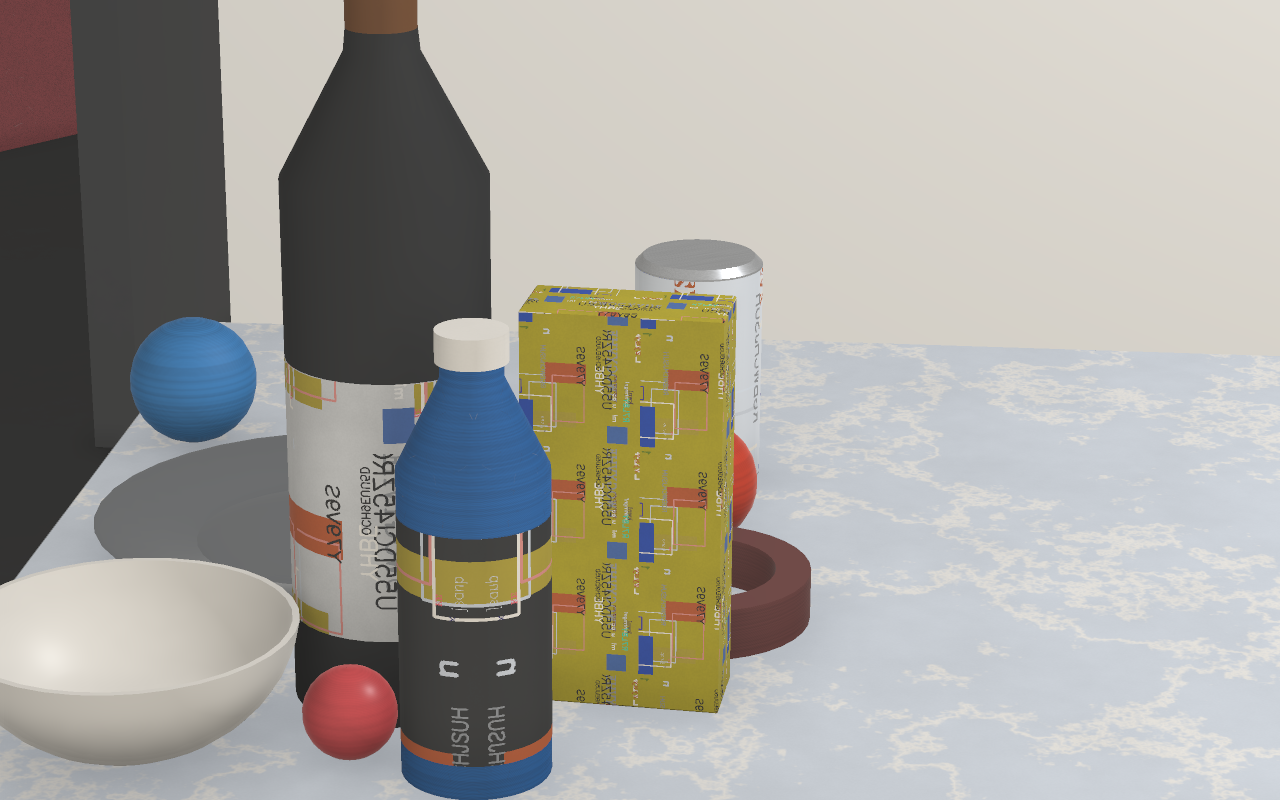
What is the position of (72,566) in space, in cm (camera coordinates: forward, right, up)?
(128.7, -25.0, -7.3)

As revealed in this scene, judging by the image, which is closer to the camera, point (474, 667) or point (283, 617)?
point (474, 667)

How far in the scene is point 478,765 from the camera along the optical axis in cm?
118.2

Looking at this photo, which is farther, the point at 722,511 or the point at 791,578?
the point at 791,578

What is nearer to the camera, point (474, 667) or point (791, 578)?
point (474, 667)

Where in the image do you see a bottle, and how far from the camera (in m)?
[474, 579], 1.156 m

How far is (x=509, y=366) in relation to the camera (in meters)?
1.719

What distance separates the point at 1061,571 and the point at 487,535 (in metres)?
0.382

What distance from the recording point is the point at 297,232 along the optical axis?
119.6 cm

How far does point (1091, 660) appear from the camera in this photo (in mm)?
1323

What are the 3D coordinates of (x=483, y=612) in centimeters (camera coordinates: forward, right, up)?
(116.1, -6.2, -8.4)

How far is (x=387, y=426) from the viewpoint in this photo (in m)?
1.207

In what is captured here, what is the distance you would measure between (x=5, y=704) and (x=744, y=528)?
43.3 cm

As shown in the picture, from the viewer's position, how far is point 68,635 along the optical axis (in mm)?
1283

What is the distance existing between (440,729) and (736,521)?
0.979 ft

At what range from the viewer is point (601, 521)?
1247 mm

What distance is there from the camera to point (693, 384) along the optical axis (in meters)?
1.220

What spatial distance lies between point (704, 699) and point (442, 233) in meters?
0.238
